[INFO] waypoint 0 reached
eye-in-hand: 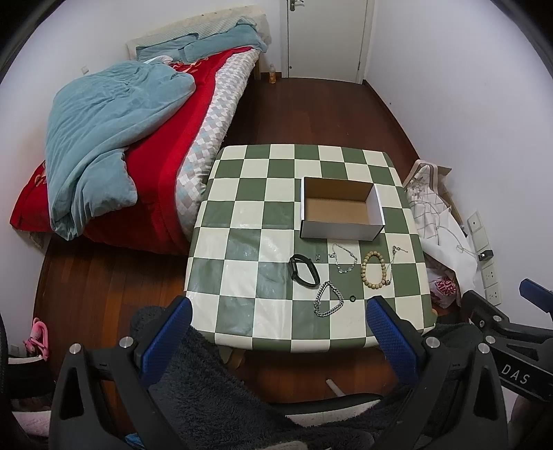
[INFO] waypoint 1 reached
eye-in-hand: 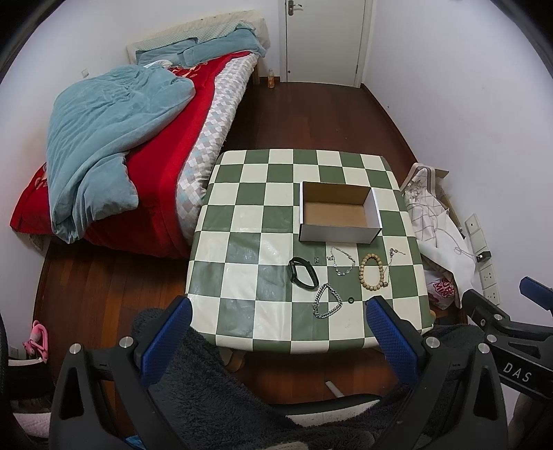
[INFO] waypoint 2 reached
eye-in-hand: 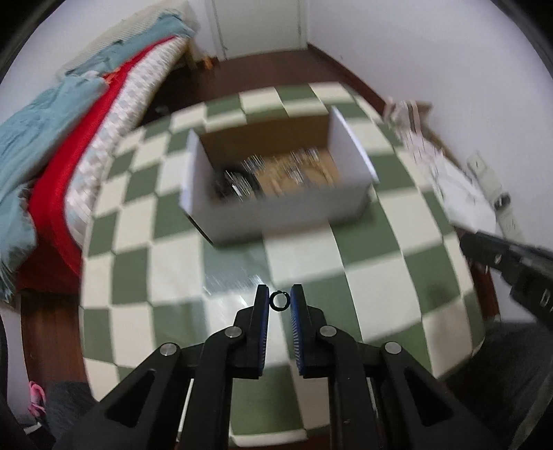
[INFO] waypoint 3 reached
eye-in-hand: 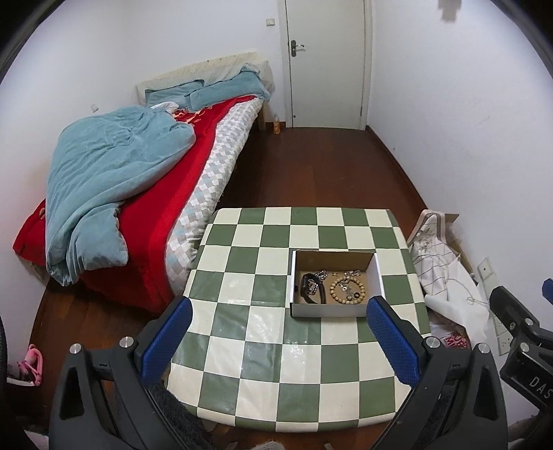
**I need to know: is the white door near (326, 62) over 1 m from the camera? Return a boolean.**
True

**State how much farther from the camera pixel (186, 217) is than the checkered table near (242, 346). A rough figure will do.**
0.23 m.

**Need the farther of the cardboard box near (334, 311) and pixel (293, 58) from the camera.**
Pixel (293, 58).

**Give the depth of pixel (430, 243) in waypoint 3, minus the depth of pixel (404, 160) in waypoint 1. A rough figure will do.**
-0.50 m.

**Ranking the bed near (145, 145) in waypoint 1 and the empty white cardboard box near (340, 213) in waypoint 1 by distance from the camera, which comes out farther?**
The bed.

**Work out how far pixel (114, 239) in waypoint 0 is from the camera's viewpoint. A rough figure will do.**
0.68 m.

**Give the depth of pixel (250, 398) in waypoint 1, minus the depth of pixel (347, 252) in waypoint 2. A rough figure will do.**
0.07 m.

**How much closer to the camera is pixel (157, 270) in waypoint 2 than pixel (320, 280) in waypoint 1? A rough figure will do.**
0.21 m.

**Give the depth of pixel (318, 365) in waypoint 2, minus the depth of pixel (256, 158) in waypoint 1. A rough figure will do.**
-0.57 m.

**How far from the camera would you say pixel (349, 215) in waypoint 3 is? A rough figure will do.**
0.60 m.

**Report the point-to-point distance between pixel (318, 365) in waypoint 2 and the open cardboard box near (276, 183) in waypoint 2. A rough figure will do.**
0.23 m.

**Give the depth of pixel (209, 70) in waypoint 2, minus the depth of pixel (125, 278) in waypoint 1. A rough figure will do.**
0.57 m.

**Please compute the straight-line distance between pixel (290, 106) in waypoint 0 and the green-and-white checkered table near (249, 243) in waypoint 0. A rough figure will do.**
1.57 m.

